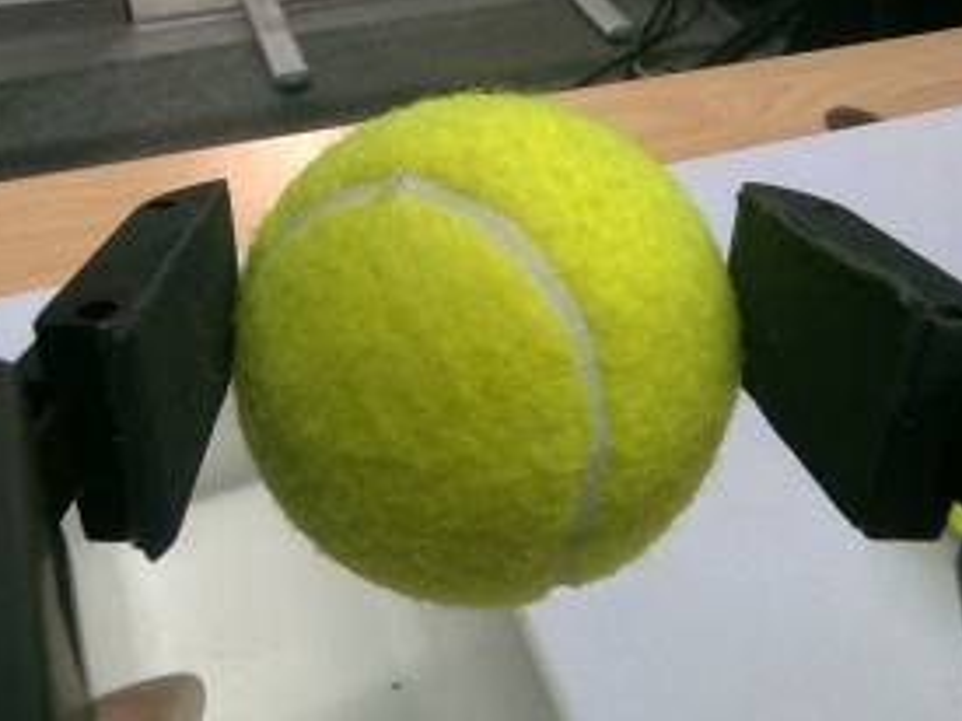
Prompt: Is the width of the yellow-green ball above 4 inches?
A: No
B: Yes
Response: A

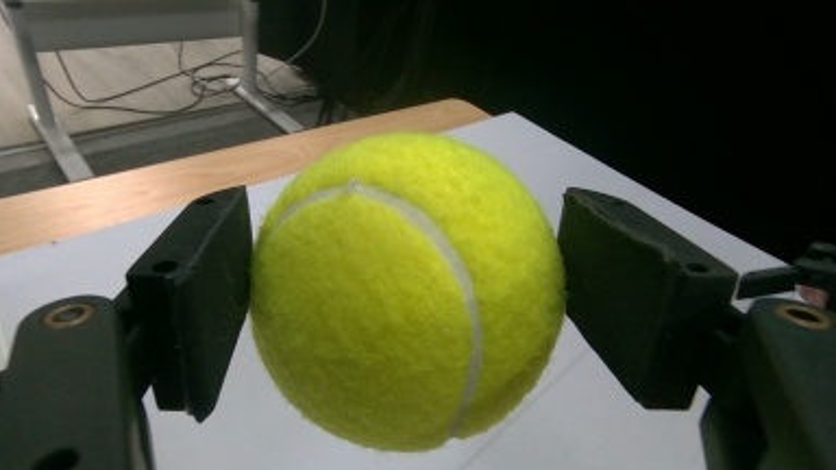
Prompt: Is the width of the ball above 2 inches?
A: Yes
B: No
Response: A

